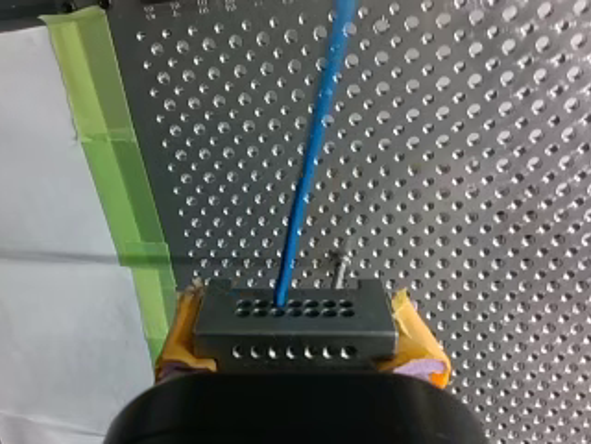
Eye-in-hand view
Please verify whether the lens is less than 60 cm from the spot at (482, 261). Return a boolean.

true

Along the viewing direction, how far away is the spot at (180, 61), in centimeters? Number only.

40.7

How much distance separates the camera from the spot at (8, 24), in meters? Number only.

0.425

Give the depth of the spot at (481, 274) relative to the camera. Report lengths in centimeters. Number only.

43.8

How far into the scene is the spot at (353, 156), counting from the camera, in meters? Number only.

0.413

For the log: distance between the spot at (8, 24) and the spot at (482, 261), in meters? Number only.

0.405

